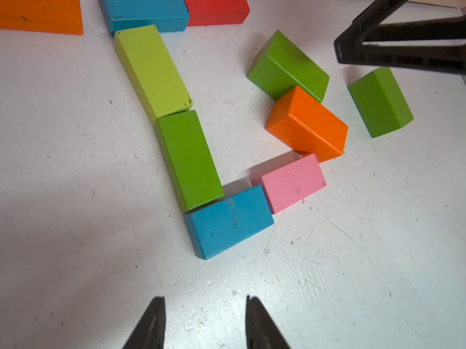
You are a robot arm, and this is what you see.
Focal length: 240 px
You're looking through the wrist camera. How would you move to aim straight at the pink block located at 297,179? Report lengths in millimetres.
74mm right, 2mm up.

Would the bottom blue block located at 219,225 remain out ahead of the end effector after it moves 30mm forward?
Yes.

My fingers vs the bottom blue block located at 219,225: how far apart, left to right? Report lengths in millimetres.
11mm right.

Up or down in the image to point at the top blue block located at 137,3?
Up.

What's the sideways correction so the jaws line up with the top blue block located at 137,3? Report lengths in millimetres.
45mm left.

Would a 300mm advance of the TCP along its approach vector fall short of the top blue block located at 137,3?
No.

